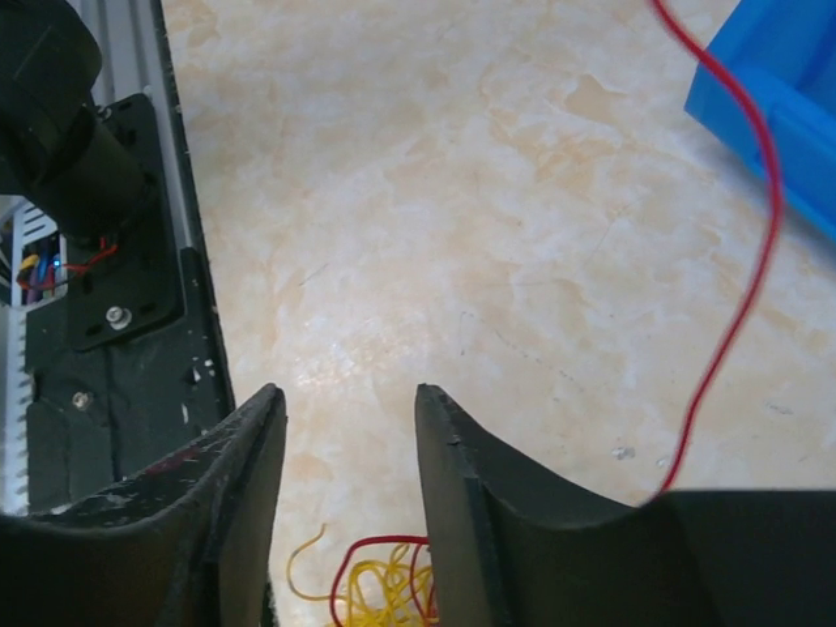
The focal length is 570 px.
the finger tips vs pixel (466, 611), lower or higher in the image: Higher.
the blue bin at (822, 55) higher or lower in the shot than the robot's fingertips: Higher.
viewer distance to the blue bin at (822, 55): 10.5 inches.
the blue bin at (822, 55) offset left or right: 8.7 inches to the right.
